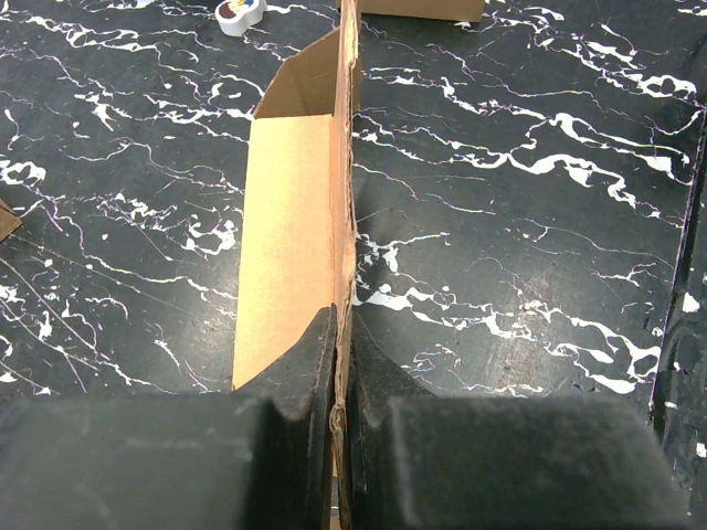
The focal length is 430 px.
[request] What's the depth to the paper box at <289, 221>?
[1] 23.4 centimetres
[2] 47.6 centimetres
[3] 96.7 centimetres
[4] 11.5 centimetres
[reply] [1]
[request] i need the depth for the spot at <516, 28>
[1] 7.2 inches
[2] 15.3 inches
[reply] [2]
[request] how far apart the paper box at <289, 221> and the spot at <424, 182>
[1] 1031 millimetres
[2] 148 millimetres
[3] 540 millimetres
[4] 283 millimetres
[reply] [2]
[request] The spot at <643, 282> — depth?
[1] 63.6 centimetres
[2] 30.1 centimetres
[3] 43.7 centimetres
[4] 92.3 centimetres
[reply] [2]
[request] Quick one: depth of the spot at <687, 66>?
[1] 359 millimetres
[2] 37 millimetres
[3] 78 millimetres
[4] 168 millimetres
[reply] [1]
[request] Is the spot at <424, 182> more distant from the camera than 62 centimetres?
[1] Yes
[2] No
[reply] [2]
